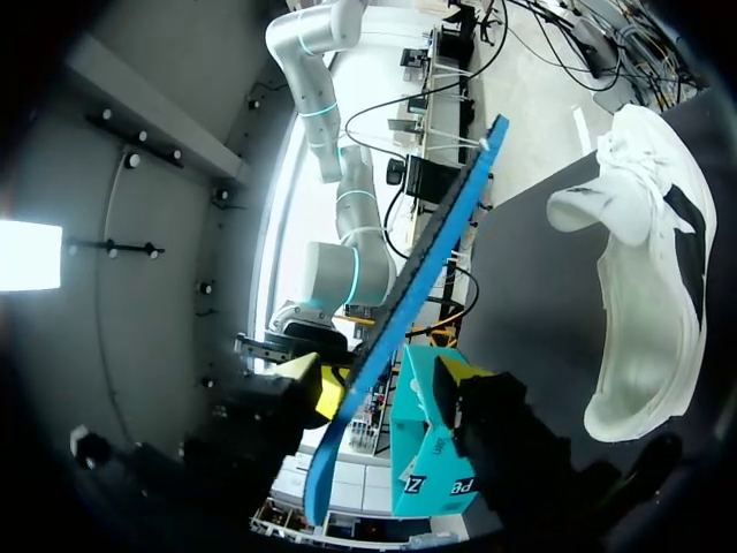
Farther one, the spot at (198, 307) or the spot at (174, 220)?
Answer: The spot at (198, 307) is more distant.
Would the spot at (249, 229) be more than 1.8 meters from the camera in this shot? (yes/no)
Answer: Yes.
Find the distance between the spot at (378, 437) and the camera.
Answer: Approximately 2.88 meters.
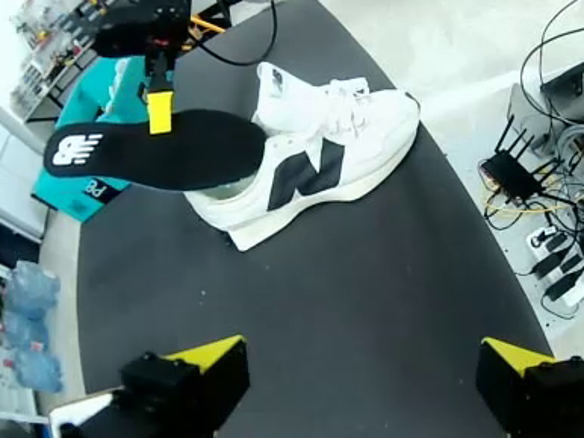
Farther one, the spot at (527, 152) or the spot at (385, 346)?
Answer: The spot at (527, 152) is more distant.
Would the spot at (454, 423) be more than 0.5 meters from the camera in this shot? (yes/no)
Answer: No.
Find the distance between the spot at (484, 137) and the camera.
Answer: Approximately 1.00 meters.
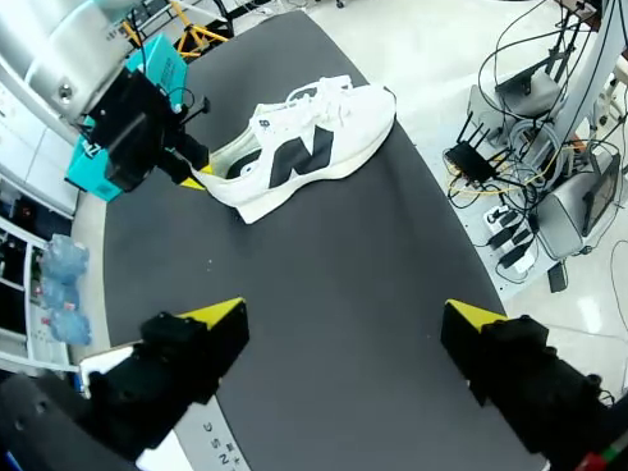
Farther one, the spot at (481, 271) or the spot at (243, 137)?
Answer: The spot at (243, 137) is more distant.
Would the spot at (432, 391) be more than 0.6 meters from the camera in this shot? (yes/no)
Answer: No.
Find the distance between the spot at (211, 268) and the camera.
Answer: Approximately 0.40 meters.
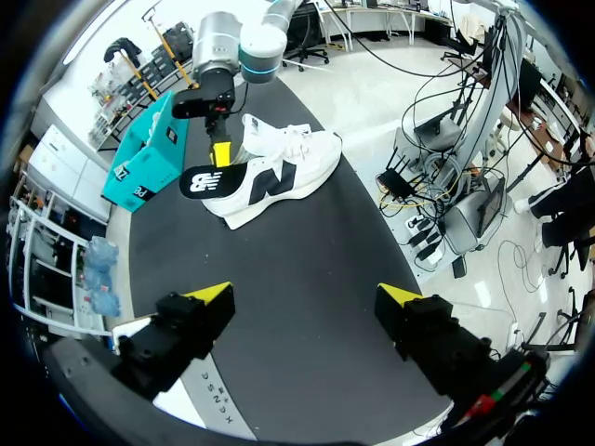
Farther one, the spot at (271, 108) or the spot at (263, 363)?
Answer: The spot at (271, 108) is more distant.
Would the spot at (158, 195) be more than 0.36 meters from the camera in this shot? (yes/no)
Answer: Yes.
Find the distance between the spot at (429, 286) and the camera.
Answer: Approximately 0.86 meters.
